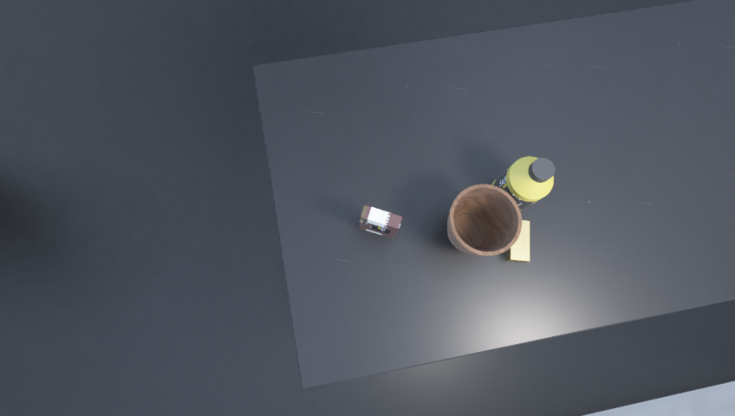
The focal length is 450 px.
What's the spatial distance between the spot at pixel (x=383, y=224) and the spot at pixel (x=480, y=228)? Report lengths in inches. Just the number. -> 6.7
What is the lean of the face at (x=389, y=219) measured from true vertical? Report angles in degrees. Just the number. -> 89
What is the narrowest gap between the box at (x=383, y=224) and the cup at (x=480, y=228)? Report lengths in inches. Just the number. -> 2.4
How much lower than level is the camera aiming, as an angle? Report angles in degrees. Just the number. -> 76
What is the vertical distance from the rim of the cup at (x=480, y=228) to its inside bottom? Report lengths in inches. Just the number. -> 3.6
